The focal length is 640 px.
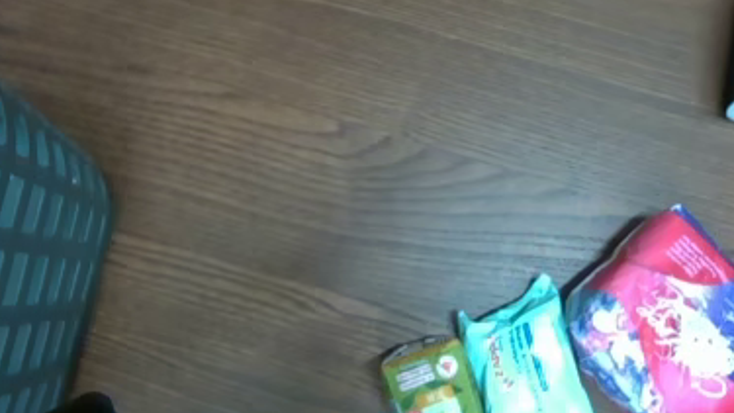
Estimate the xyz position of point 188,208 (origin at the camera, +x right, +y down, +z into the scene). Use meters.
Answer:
(-0.128, 0.001, 0.481)

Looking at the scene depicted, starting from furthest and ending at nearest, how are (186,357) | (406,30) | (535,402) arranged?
(406,30)
(186,357)
(535,402)

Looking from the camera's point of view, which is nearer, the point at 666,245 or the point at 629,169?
the point at 666,245

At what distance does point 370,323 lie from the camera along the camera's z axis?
46.2cm

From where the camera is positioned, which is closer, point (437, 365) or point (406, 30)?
point (437, 365)

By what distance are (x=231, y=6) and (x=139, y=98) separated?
0.322 feet

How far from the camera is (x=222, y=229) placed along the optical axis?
18.80 inches

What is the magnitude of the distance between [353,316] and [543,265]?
5.70 inches

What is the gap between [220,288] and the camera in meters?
0.47

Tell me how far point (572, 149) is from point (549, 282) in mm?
105

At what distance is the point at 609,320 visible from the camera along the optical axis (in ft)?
1.31

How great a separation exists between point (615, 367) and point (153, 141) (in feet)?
1.19

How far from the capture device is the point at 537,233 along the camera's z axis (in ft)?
1.53

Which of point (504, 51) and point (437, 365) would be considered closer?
point (437, 365)

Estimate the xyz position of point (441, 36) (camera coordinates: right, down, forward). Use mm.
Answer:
(59, -133, 493)

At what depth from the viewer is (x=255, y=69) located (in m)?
0.49

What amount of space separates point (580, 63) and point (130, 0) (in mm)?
351

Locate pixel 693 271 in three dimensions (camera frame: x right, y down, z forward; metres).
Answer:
(0.218, 0.043, 0.401)

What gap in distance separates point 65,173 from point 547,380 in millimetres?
322

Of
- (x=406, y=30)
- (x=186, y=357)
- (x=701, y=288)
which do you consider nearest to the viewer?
(x=701, y=288)

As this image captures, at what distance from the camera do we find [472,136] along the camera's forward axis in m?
0.48

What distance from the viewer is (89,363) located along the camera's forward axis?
0.47 m

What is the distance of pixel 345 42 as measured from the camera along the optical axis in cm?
49.6
